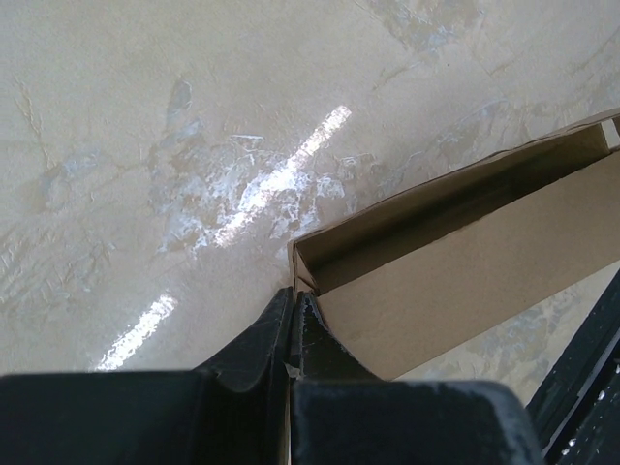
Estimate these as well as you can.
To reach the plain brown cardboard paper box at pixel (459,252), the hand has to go right.
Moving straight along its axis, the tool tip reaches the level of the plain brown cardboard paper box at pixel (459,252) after 0.028 m.
